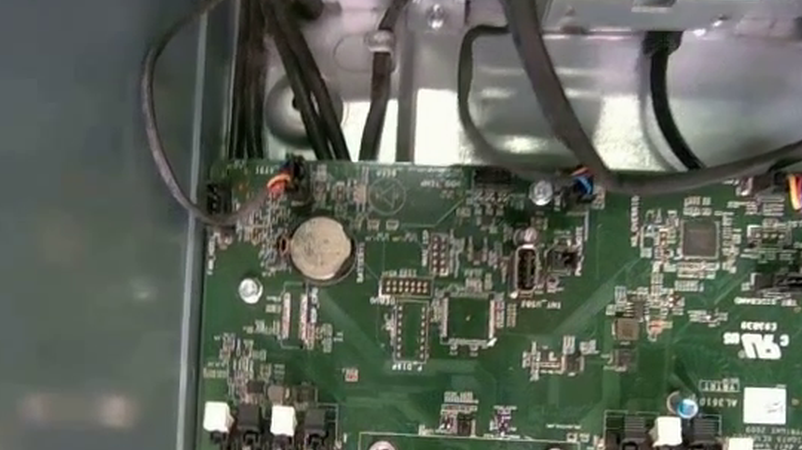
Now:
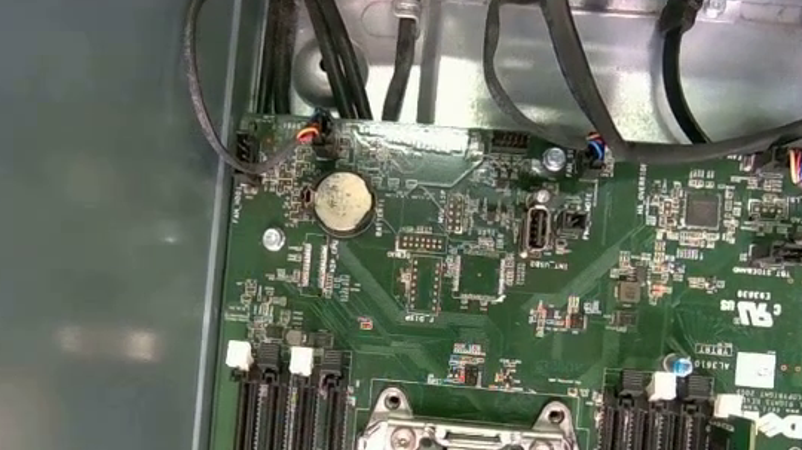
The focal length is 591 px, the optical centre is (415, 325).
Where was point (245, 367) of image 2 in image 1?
[225, 429]
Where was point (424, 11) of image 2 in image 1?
[398, 43]
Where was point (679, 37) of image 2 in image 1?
[665, 59]
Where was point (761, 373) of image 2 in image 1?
[771, 408]
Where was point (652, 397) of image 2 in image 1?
[657, 443]
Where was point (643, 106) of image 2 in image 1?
[632, 130]
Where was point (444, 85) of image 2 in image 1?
[424, 118]
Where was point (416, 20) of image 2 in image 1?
[391, 52]
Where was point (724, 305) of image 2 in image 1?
[727, 338]
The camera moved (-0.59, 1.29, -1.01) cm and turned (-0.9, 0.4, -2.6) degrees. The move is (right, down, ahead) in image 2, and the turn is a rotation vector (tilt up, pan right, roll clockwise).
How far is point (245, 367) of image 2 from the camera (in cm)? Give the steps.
Same point in image 1: (225, 429)
Lens distortion: small
Corrected for the turn = (225, 429) rotated by (0.9, -0.4, 2.6) degrees = (217, 411)
Shift in y = 411 - 367 = 44 px
Pixels from centre = 411 - 325 = 86 px
Depth = (focal length * move down - pixels from centre * move ahead) / shift = (591 * 1.29 - 86 * (-1.01)) / 44 = (762.39 - (-86.86)) / 44 = 849.25 / 44 = 19.3 cm
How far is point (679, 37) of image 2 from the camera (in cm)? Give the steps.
Same point in image 1: (665, 59)
Lens distortion: small
Corrected for the turn = (665, 59) rotated by (0.9, -0.4, 2.6) degrees = (674, 60)
Shift in y = 60 - 37 = 23 px
Pixels from centre = 60 - 325 = -265 px
Depth = (focal length * move down - pixels from centre * move ahead) / shift = (591 * 1.29 - (-265) * (-1.01)) / 23 = (762.39 - 267.65) / 23 = 494.74 / 23 = 21.5 cm
